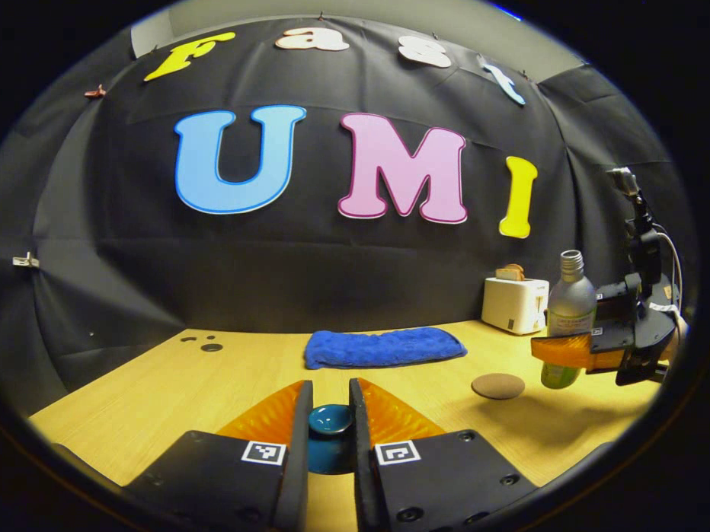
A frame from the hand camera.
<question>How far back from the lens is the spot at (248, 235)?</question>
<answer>550 millimetres</answer>
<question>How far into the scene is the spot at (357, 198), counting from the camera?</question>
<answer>592 millimetres</answer>
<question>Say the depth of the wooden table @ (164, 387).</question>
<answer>267 millimetres</answer>
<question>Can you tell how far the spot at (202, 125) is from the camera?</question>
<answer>426 millimetres</answer>
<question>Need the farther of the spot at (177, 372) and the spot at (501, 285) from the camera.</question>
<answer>the spot at (501, 285)</answer>
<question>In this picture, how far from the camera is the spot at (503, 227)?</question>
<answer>697 millimetres</answer>
